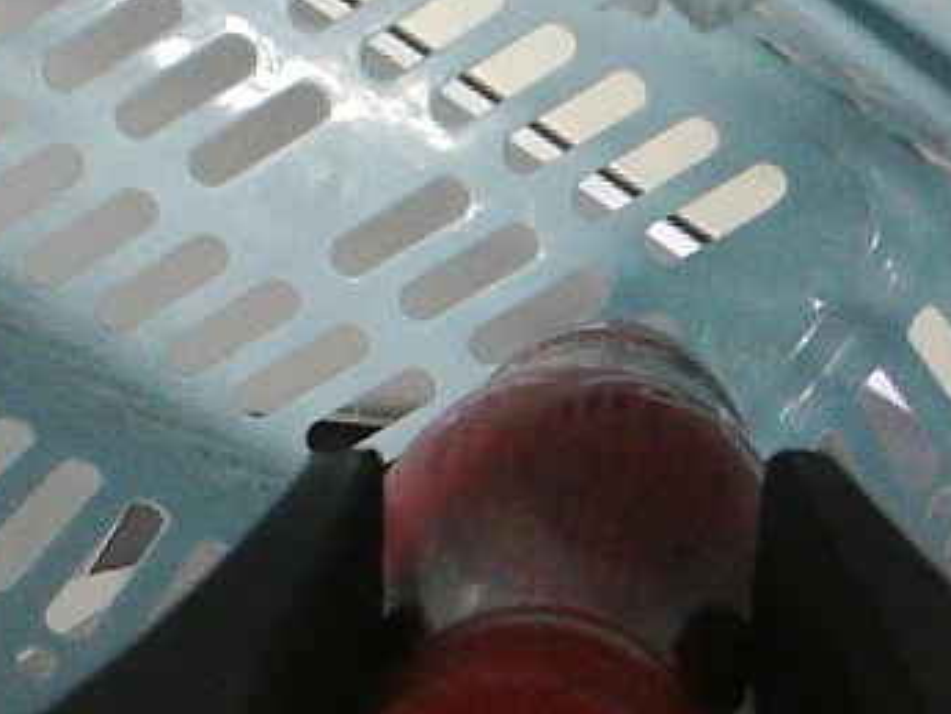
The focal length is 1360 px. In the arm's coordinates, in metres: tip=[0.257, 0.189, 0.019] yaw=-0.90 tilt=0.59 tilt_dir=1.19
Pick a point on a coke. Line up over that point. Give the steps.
Coke: at (574, 505)
Going straight down, the gripper lands at: (572, 548)
Error right in the image ~ 0.001 m
Error up in the image ~ 0.004 m
Image right, in the arm's axes = (cos(yaw), sin(yaw)) = (cos(-0.90), sin(-0.90)) = (0.622, -0.783)
Image up, in the arm's axes = (-sin(yaw), cos(yaw)) = (0.783, 0.622)
Move = error right * image right + error up * image up = 0.001 * (0.622, -0.783) + 0.004 * (0.783, 0.622) = (0.004, 0.002) m
Goal = tip + move = (0.257, 0.189) + (0.004, 0.002) = (0.261, 0.191) m
Distance to move = sqrt(0.004**2 + 0.002**2) = 0.004 m
Already lined up (within 0.02 m)? 0.004 < 0.02, so yes
